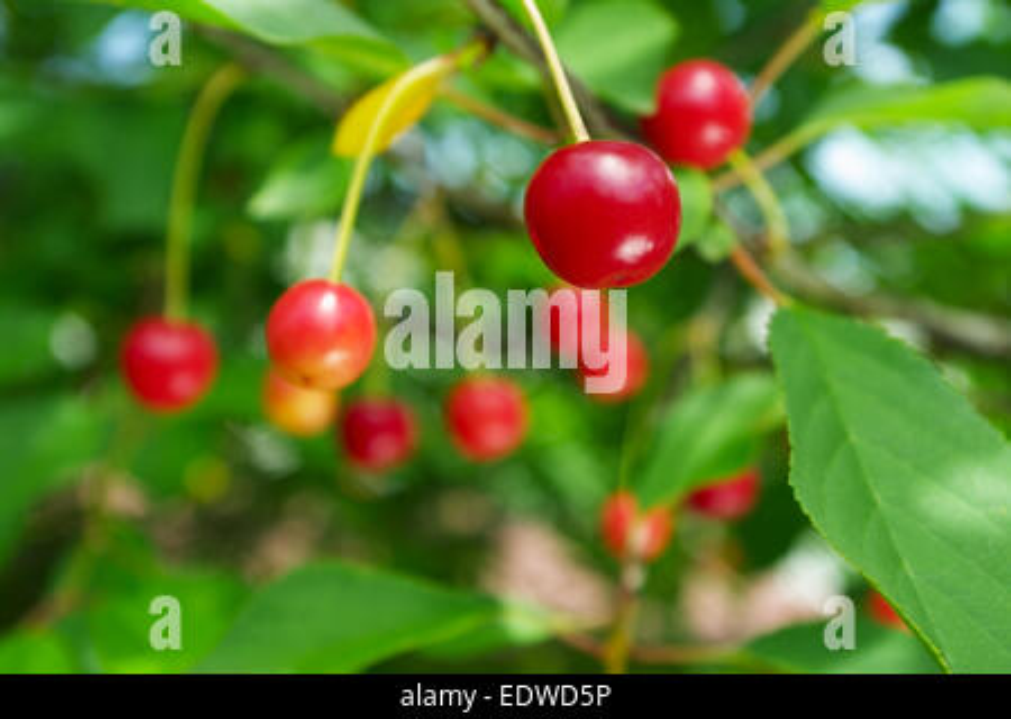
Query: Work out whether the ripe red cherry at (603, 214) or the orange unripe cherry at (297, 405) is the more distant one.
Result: That's the orange unripe cherry.
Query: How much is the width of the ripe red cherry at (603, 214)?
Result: 1.7 cm or so.
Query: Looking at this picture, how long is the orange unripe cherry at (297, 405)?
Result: close to 1.5 cm
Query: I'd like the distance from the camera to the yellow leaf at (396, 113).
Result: 20.6 cm or so.
